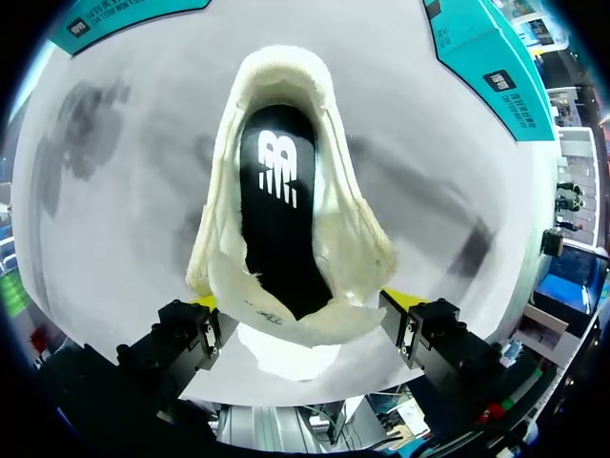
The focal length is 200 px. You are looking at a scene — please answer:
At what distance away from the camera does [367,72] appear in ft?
0.619

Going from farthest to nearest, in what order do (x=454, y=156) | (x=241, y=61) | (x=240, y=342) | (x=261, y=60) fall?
(x=454, y=156) > (x=240, y=342) > (x=241, y=61) > (x=261, y=60)

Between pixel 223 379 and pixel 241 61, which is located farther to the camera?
pixel 223 379

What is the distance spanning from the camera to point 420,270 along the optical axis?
0.244m

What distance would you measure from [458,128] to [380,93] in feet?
0.503

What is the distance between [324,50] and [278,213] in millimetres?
198

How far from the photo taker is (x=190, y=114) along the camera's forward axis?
159mm

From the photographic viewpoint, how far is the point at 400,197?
0.721ft

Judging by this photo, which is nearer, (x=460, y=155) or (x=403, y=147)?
(x=403, y=147)

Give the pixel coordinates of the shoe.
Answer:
(353, 243)

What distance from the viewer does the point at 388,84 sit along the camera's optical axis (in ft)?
0.644

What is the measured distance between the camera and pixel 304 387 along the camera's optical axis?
0.780ft

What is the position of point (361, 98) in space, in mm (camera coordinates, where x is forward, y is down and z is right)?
(193, -136, 59)

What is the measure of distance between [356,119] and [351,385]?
1.320 ft

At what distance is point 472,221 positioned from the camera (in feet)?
0.852

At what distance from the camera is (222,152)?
103 millimetres

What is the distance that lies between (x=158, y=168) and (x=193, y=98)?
0.264 ft

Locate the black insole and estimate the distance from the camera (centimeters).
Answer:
(277, 230), 15.7 centimeters

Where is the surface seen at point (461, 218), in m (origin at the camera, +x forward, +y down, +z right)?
(0.252, -0.001, 0.239)
